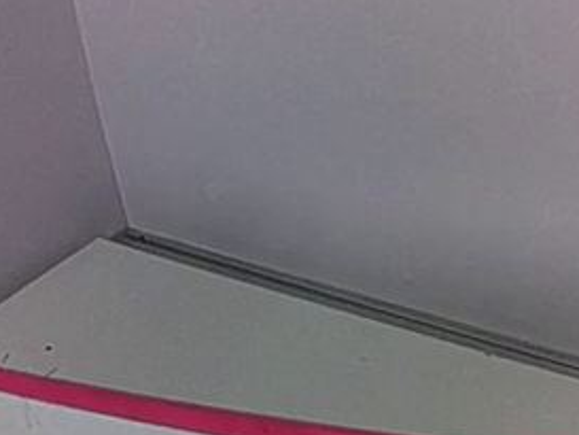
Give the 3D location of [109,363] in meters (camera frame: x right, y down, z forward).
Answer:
(-0.156, 0.122, 0.605)

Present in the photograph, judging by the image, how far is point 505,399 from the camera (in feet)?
1.62

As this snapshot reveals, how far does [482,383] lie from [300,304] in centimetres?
18.9

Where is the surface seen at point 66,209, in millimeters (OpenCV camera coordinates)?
(-250, -12, 797)

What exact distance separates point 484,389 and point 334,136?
0.788 ft

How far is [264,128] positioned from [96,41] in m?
0.24

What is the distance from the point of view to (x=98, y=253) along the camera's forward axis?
791 mm

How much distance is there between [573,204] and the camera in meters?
0.49

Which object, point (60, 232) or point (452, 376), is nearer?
point (452, 376)

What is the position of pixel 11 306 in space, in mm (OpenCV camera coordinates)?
(-289, 86, 718)

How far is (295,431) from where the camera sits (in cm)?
15.0

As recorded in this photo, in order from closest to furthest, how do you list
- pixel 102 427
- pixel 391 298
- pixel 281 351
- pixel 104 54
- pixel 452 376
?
pixel 102 427 → pixel 452 376 → pixel 281 351 → pixel 391 298 → pixel 104 54

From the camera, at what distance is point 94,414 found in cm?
17.0

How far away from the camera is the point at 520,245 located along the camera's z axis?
0.53m

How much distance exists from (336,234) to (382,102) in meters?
0.14

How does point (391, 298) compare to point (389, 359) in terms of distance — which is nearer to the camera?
point (389, 359)

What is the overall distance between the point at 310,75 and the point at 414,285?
0.20m

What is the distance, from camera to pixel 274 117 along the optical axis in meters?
0.64

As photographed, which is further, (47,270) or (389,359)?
(47,270)

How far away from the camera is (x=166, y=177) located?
0.78m

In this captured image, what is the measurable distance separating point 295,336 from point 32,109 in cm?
37.7

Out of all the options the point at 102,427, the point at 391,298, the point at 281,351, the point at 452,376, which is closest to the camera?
the point at 102,427

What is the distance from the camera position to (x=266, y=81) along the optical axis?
2.058ft
